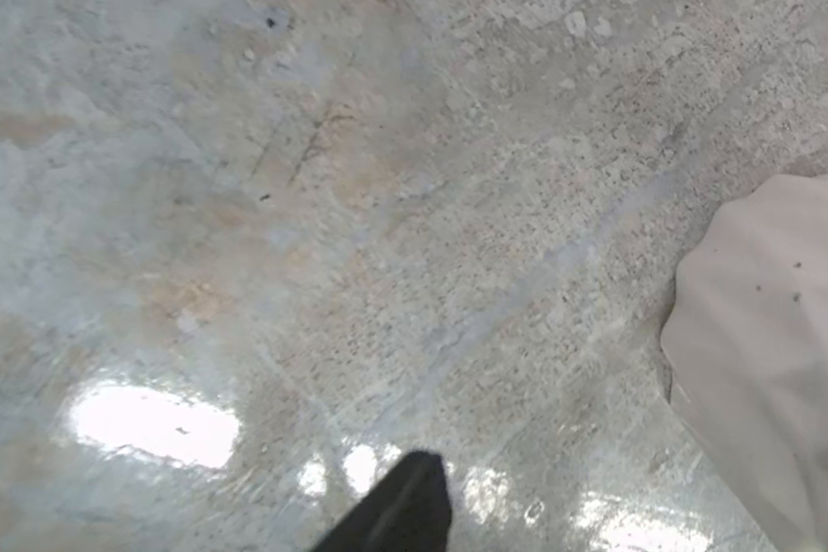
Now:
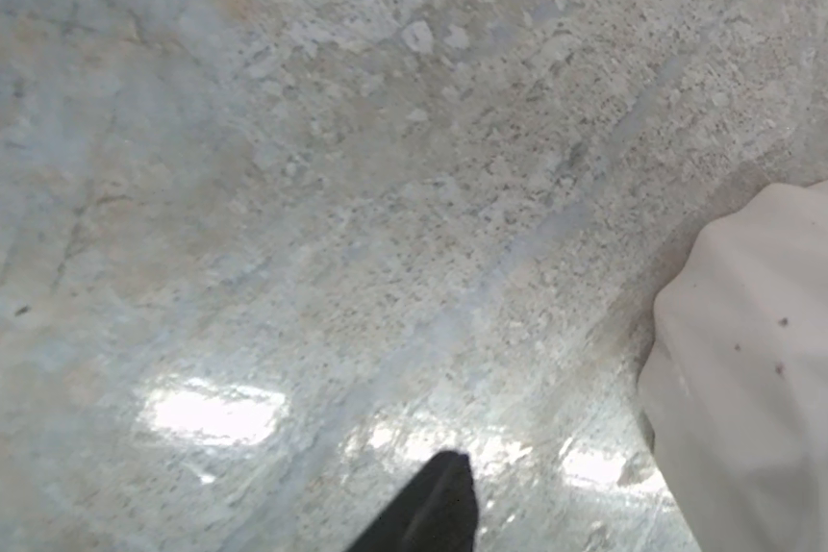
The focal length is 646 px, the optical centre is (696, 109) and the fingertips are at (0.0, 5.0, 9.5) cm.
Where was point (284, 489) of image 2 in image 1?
[431, 376]
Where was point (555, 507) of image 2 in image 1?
[631, 422]
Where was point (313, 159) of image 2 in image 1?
[489, 107]
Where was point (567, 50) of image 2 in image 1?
[680, 48]
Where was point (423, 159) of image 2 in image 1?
[567, 119]
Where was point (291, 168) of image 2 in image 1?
[473, 112]
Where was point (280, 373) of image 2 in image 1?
[441, 277]
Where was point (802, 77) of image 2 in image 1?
out of view
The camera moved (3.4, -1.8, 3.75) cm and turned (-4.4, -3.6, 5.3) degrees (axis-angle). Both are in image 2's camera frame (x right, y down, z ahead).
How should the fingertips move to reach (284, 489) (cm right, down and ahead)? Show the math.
Match in image 1: (431, 376)
Lens distortion: small
Without the rotation = (431, 376) rotated by (4.4, 3.6, -5.3) degrees = (506, 335)
Shift in x = 506 − 284 = 222 px
Pixels from centre = 506 − 696 = -190 px
Depth = (focal length × move right − pixels from centre × move ahead) ÷ shift = (646 × 3.4 − (-190) × 3.75) ÷ 222 = (2196.4 − (-712.5)) ÷ 222 = 2908.9 ÷ 222 = 13.1 cm
Right of the camera ≈ -8.4 cm
Down from the camera ≈ 7.2 cm
Offset = (right, down, depth) − fingertips = (-8.4, 7.2, 13.1) − (0.0, 5.0, 9.5) = (-8.4, 2.2, 3.6) cm
Is that point where the fingertips would close? no
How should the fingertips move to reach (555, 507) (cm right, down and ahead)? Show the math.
Match in image 1: (631, 422)
Lens distortion: small
Without the rotation = (631, 422) rotated by (4.4, 3.6, -5.3) degrees = (699, 365)
Shift in x = 699 − 555 = 144 px
Pixels from centre = 699 − 696 = 3 px
Depth = (focal length × move right − pixels from centre × move ahead) ÷ shift = (646 × 3.4 − 3 × 3.75) ÷ 144 = (2196.4 − 11.25) ÷ 144 = 2185.15 ÷ 144 = 15.2 cm
Right of the camera ≈ -3.3 cm
Down from the camera ≈ 8.8 cm
Offset = (right, down, depth) − fingertips = (-3.3, 8.8, 15.2) − (0.0, 5.0, 9.5) = (-3.3, 3.8, 5.7) cm
Is that point where the fingertips would close? no
